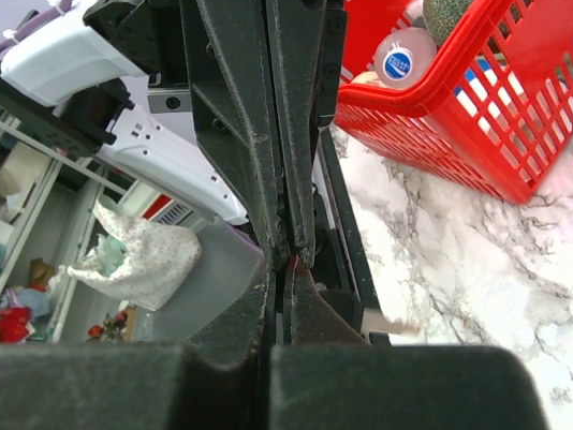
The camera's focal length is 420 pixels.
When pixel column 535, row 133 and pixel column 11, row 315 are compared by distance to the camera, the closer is pixel column 535, row 133.
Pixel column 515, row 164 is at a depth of 413 mm.
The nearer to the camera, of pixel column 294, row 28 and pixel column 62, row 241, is pixel column 294, row 28.
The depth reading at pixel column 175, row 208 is 2044 mm.
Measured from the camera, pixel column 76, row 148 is 461 mm away.
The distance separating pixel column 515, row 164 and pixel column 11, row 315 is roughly 2114 mm.
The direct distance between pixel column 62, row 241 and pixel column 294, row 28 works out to 2842 mm.
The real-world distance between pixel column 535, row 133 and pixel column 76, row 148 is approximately 474 mm.
